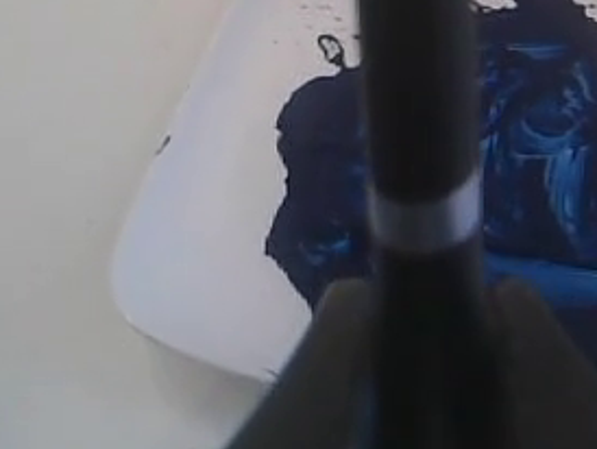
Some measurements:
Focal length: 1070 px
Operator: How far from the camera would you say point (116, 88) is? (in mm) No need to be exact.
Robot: Estimated at 468 mm.
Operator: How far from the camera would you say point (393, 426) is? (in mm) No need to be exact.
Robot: Estimated at 102 mm.
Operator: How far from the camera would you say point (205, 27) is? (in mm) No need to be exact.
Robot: Estimated at 487 mm.
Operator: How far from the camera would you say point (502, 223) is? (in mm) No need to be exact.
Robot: Estimated at 386 mm.
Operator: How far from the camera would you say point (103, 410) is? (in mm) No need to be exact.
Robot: Estimated at 369 mm.
